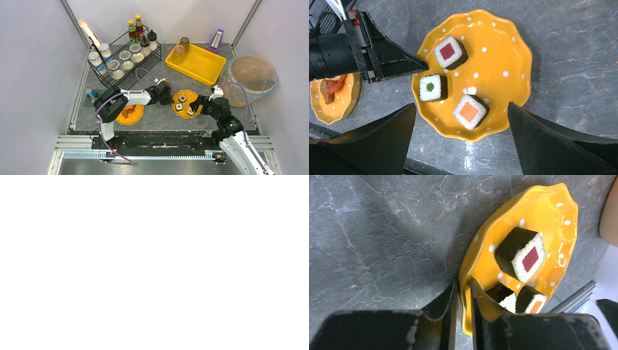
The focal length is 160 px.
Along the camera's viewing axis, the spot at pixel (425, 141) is 286 mm out.
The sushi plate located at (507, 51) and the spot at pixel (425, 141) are 209 mm apart.
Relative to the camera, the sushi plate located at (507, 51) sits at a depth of 224 mm.
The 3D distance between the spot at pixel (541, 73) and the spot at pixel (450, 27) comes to 159 mm.
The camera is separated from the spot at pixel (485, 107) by 217 mm.
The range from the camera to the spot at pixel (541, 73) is 214 mm.
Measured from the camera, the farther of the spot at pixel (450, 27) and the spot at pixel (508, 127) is the spot at pixel (450, 27).
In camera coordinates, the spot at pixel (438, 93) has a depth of 243 mm.
